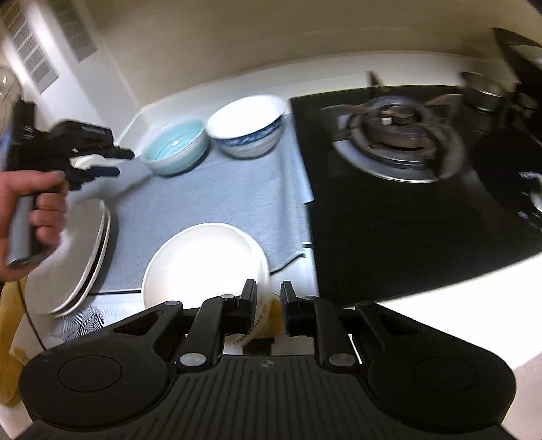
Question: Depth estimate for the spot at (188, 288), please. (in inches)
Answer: The spot at (188, 288) sits about 6.9 in away.

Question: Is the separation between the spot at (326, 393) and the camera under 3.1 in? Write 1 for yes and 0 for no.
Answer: 1

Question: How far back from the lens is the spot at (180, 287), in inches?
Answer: Roughly 6.9 in from the viewpoint.

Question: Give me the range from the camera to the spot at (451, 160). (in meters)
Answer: Looks like 0.264 m.

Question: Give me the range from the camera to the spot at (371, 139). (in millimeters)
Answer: That's 308 mm.

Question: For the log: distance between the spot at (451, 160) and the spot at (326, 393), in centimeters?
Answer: Approximately 34.1 cm.

